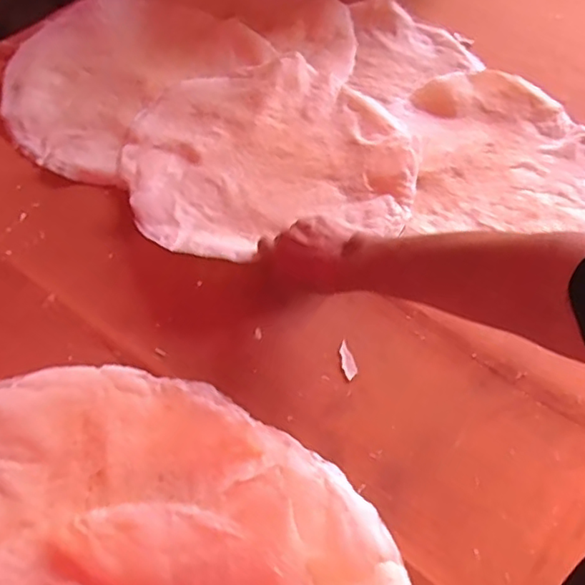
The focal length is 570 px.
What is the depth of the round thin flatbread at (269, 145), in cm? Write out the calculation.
Endpoints: (125, 183), (408, 132)
Physical span ~ 35.6 cm
Span in the image = sqrt((408 - 125)**2 + (183 - 132)**2) = 288 px
Depth = focal length * physical span / span in the image = 570 * 35.6 / 288 = 70.5 cm
